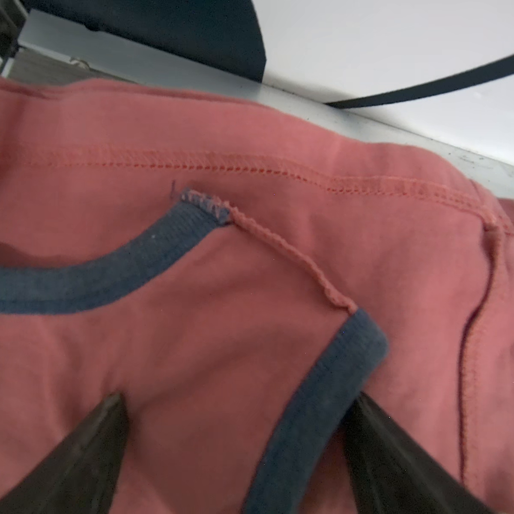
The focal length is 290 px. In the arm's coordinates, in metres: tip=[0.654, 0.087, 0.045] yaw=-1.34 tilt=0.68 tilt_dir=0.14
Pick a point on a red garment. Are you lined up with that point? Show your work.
Red garment: at (489, 293)
Going straight down, the gripper lands at: (224, 409)
Offset right in the picture ≈ 0.098 m
Offset up in the picture ≈ 0.038 m
Picture right, in the arm's axes = (cos(yaw), sin(yaw)) = (cos(-1.34), sin(-1.34)) = (0.229, -0.973)
Picture up, in the arm's axes = (-sin(yaw), cos(yaw)) = (0.973, 0.229)
Move = offset right × picture right + offset up × picture up = 0.098 × (0.229, -0.973) + 0.038 × (0.973, 0.229) = (0.059, -0.087) m
New position = tip + move = (0.654, 0.087) + (0.059, -0.087) = (0.713, 0.000) m
Distance to move = √(0.059² + (-0.087)²) = 0.105 m
Lined up (within 0.02 m)? 0.105 ≥ 0.02, so no
